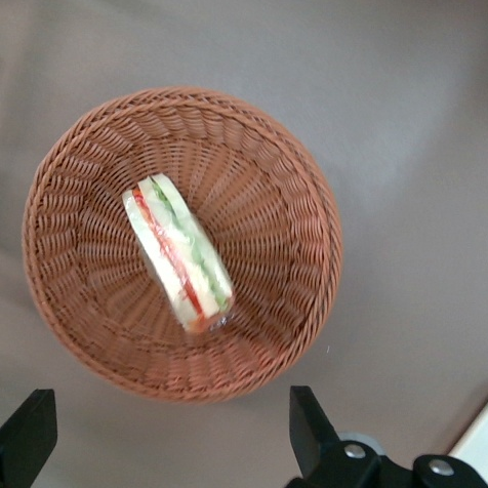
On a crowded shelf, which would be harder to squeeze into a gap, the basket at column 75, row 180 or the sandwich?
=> The basket
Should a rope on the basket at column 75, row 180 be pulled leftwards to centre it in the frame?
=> No
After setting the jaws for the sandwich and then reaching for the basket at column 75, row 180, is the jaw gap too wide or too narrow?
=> Too narrow
